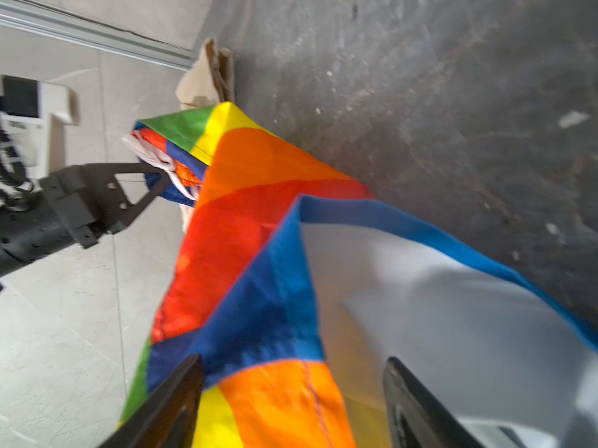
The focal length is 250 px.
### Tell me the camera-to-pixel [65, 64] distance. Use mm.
Its depth is about 508 millimeters.

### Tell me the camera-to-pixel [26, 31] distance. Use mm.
Its depth is about 470 millimeters.

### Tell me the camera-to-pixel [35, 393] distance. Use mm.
Its depth is about 547 millimeters.

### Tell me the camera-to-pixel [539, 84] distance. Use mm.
Its depth is about 101 millimeters.

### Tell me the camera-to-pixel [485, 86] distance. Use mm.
Its depth is about 115 millimeters.

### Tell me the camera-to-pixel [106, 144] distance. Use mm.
Its depth is about 560 millimeters.

